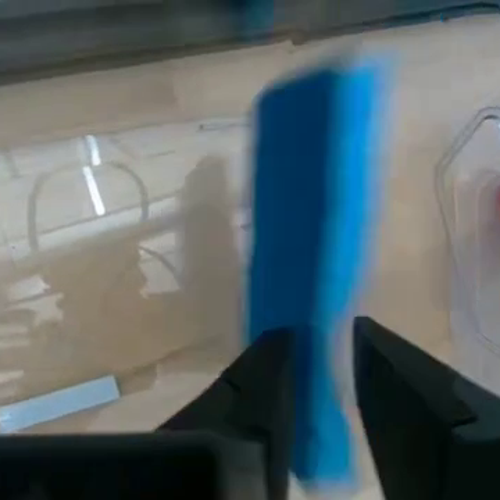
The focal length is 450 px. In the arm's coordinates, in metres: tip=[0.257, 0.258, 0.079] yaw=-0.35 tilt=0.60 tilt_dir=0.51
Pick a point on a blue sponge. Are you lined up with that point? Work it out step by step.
Blue sponge: at (309, 250)
Going straight down, the gripper lands at: (221, 317)
Offset right in the image ≈ -0.008 m (measured parallel to the ground, though from here the point appears right of the landing spot)
Offset up in the image ≈ 0.018 m
Image right, in the arm's axes = (cos(yaw), sin(yaw)) = (cos(-0.35), sin(-0.35)) = (0.939, -0.343)
Image up, in the arm's axes = (-sin(yaw), cos(yaw)) = (0.343, 0.939)
Move = offset right × image right + offset up × image up = -0.008 × (0.939, -0.343) + 0.018 × (0.343, 0.939) = (-0.001, 0.020) m
Goal = tip + move = (0.257, 0.258) + (-0.001, 0.020) = (0.256, 0.278) m
Distance to move = √((-0.001)² + 0.020²) = 0.02002 m
Lined up (within 0.02 m)? 0.02002 ≥ 0.02, so no
